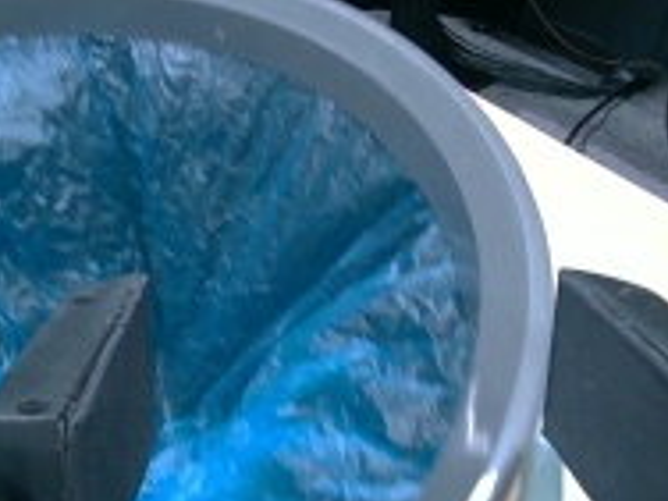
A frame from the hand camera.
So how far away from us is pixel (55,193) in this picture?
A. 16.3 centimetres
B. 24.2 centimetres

B

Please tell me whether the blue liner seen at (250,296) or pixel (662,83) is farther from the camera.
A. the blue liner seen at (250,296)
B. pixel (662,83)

B

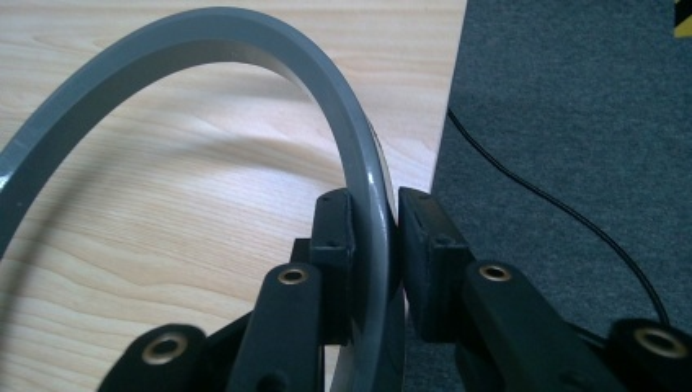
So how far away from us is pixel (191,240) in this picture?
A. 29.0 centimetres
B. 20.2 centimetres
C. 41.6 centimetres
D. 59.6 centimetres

B

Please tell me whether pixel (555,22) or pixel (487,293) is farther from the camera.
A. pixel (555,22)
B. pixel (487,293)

A

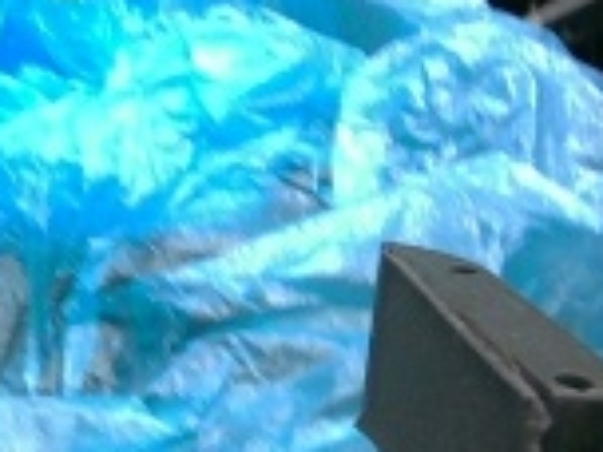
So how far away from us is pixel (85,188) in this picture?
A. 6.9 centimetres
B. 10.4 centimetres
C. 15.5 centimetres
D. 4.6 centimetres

C

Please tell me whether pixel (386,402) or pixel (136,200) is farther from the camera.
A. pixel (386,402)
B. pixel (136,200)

B

